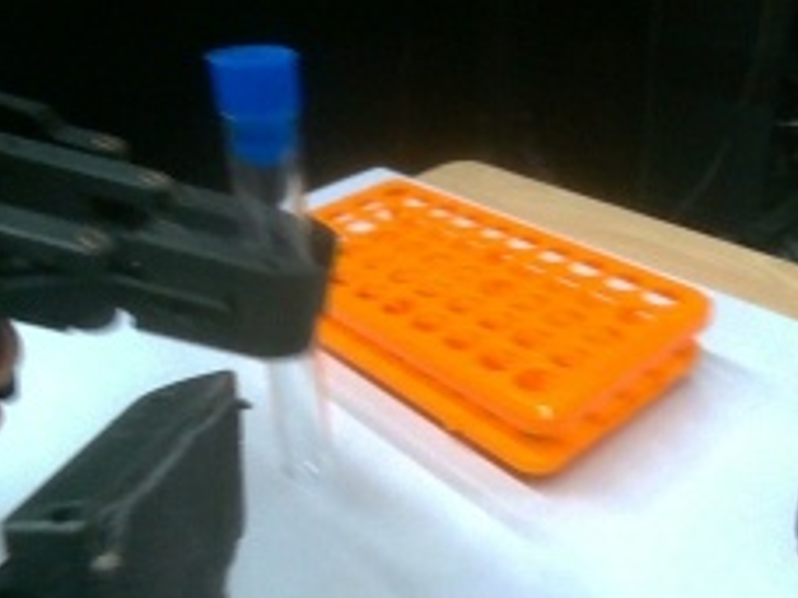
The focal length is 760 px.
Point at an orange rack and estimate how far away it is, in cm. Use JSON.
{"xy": [526, 337], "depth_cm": 34.8}
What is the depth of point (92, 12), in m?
0.957
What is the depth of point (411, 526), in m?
0.319
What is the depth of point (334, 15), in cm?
128.3
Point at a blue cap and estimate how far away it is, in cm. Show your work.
Position in the image: (253, 71)
Edges: (253, 47), (253, 162)
Span in pixels = 162 − 47 = 115 px
True span ≈ 2.2 cm
Depth = focal length × true span / span in pixels = 760 × 2.2 / 115 = 14.5 cm
